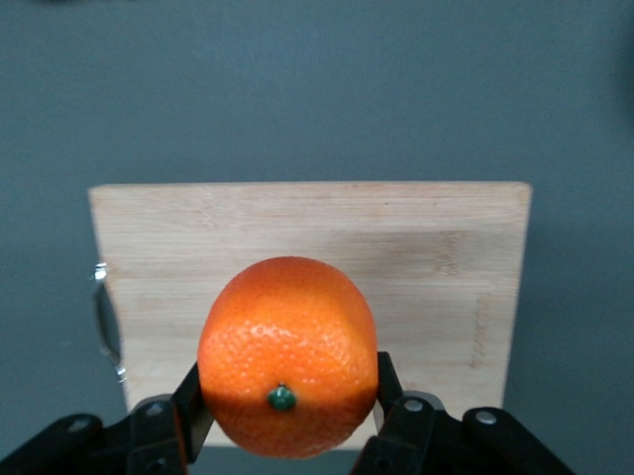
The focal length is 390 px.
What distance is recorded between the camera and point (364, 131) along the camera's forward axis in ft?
0.932

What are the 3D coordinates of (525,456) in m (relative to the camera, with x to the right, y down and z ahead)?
(0.049, 0.051, 0.090)

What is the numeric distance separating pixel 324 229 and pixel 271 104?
0.328ft

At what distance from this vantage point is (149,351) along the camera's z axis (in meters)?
0.329

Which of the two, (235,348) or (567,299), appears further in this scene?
(567,299)

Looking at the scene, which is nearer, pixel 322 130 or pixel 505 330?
pixel 322 130

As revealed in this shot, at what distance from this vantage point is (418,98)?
0.277 meters

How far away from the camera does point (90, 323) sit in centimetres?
33.5

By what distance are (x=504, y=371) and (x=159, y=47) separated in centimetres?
37.1

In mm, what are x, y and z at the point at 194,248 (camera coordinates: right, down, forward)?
(-98, 6, 301)

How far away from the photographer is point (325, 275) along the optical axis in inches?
5.56

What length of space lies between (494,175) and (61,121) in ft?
1.090

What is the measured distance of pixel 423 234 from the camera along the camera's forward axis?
28.9 cm

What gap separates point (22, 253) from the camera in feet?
1.052

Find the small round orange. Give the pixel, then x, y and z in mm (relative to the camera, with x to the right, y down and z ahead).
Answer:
(288,355), at (-10, 35, 118)

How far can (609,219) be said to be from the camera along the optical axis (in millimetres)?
294

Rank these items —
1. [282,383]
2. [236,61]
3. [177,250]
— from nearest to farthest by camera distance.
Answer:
[282,383] → [236,61] → [177,250]

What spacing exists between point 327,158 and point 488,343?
0.652 feet
